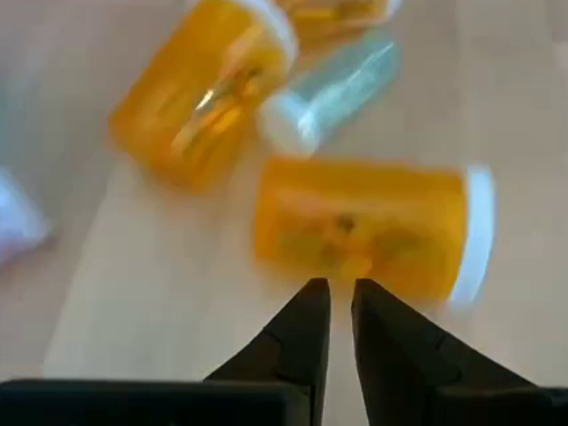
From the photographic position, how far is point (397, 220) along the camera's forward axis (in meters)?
0.12

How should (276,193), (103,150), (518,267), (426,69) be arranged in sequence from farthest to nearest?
(426,69), (103,150), (518,267), (276,193)

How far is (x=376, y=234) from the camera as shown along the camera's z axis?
12.6 centimetres

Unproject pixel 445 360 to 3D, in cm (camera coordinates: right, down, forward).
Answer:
(2.5, 2.2, 6.3)

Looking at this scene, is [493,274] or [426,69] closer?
[493,274]

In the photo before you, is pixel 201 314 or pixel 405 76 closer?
pixel 201 314

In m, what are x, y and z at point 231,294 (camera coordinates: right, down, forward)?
(-0.018, 0.028, 0.148)

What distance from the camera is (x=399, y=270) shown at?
0.13 metres

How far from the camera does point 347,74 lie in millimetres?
169

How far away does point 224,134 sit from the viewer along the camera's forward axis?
0.534 feet

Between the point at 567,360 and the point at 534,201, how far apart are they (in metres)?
0.06

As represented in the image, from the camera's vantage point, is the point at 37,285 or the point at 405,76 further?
the point at 405,76

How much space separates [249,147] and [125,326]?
8.2 centimetres

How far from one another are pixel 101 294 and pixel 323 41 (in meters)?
0.14

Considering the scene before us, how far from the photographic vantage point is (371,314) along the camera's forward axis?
0.08 metres

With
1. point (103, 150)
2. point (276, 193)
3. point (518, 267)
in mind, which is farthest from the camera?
point (103, 150)

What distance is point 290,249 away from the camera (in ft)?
0.45

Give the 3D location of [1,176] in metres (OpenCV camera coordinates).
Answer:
(-0.109, -0.014, 0.170)

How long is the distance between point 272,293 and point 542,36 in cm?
18.5

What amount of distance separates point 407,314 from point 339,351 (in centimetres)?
6.4

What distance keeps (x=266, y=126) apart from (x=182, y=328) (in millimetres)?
81

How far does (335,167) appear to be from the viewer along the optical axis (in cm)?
13.4

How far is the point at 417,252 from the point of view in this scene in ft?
0.41
